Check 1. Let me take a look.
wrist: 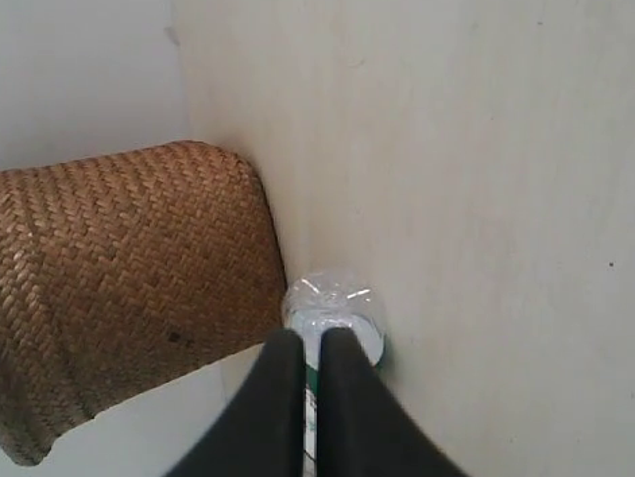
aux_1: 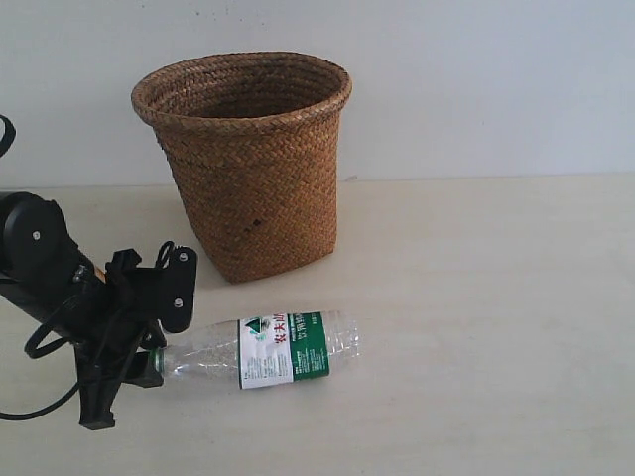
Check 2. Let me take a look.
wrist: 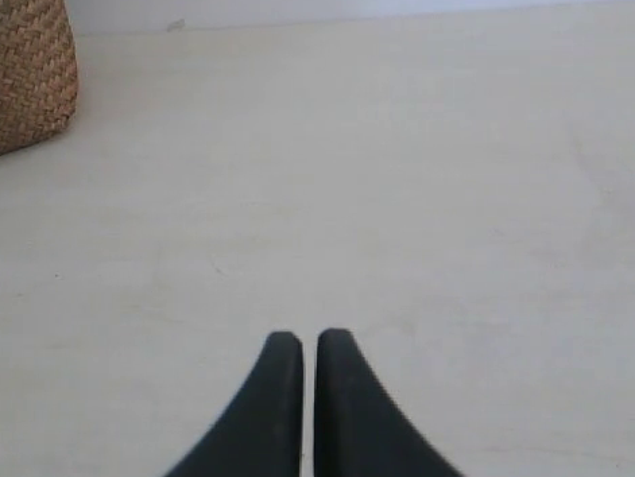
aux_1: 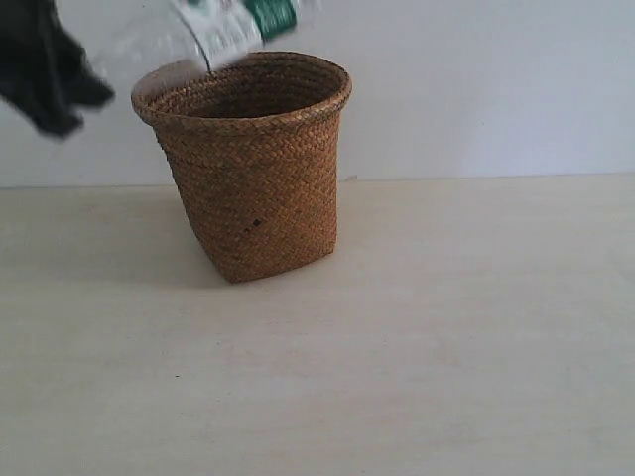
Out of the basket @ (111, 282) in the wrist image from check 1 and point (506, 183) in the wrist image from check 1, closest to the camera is point (506, 183) in the wrist image from check 1.
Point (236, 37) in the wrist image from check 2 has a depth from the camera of 63.1 centimetres.
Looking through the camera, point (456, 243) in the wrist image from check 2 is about 37.3 centimetres away.
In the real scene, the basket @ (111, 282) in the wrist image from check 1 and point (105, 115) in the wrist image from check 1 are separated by 23.4 centimetres, point to point.
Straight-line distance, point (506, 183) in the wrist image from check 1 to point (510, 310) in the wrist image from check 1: 5.8 centimetres.
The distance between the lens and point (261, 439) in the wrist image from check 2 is 8.2 centimetres.
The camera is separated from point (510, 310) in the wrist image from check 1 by 28.5 centimetres.
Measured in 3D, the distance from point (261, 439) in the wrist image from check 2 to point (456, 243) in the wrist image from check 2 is 30.4 centimetres.
